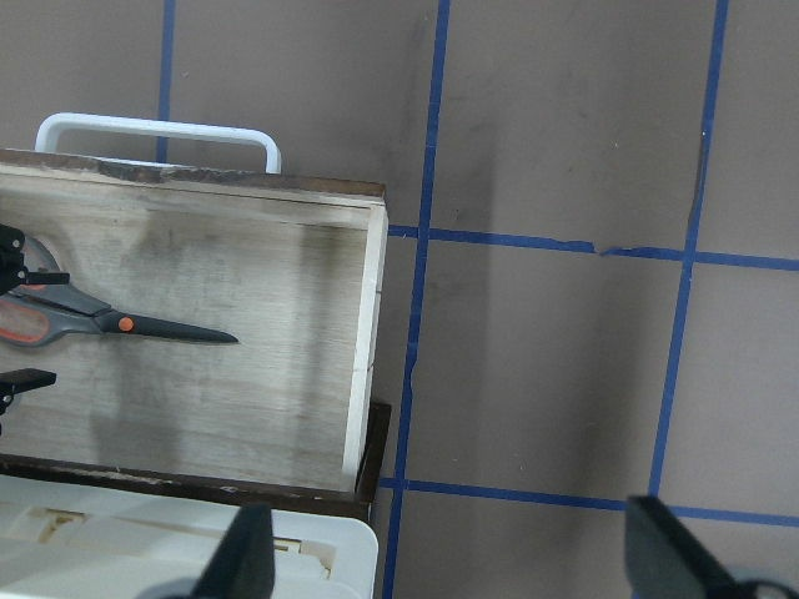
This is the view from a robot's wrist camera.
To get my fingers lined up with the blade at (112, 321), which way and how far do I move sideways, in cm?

left 22.3

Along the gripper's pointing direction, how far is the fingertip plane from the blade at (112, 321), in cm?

26.2

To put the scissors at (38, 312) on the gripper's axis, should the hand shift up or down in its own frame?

up

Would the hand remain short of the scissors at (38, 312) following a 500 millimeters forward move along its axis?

No

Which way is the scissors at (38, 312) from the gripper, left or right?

left

